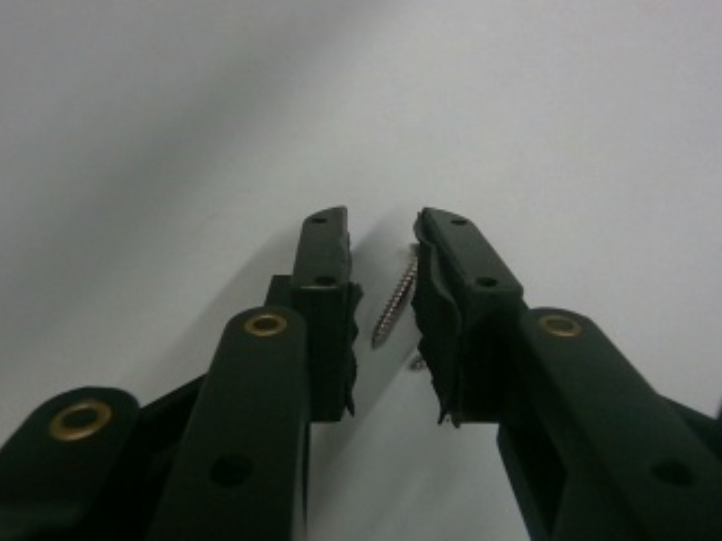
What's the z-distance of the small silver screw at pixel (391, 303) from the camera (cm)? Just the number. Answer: 11.5
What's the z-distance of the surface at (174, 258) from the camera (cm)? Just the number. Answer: 10.9
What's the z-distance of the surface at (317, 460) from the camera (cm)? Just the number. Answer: 10.4
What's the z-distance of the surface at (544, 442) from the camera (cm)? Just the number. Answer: 7.0
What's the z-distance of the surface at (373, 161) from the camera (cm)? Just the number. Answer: 12.3
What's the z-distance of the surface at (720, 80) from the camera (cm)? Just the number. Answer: 14.9
